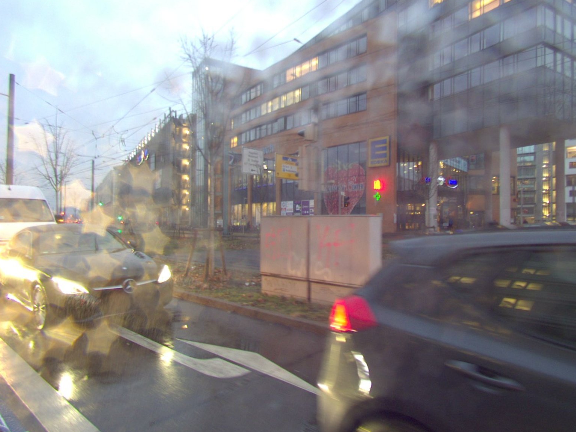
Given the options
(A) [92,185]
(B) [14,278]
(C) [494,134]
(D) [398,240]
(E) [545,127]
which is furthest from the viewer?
(A) [92,185]

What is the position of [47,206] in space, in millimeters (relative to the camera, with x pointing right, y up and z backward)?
(-7146, 258, -11193)

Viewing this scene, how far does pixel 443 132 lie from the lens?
123 ft

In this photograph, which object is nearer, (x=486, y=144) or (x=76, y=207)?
(x=486, y=144)

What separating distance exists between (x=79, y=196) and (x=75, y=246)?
58.1m

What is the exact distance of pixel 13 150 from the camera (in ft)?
71.7

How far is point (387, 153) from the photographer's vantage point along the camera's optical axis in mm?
39159

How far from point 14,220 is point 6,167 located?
18492 millimetres

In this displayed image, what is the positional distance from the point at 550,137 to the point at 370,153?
1729cm

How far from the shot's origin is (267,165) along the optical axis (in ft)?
108

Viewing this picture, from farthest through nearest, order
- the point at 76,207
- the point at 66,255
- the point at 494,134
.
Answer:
1. the point at 76,207
2. the point at 494,134
3. the point at 66,255

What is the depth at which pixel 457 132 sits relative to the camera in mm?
35852

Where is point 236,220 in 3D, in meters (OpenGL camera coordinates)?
(-8.52, -0.79, -62.27)

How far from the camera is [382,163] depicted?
39475 mm

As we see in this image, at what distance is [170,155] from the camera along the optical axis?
3050 inches

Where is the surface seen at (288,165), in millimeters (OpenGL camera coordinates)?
(5, 4401, -33927)

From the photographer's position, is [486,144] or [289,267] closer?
[289,267]

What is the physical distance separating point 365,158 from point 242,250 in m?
23.2

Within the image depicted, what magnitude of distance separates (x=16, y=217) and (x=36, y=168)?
732cm

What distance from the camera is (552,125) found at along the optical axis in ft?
106

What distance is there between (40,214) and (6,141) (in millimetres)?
13601

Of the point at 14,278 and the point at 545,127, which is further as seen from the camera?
the point at 545,127

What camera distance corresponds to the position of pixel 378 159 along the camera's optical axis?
39830 mm
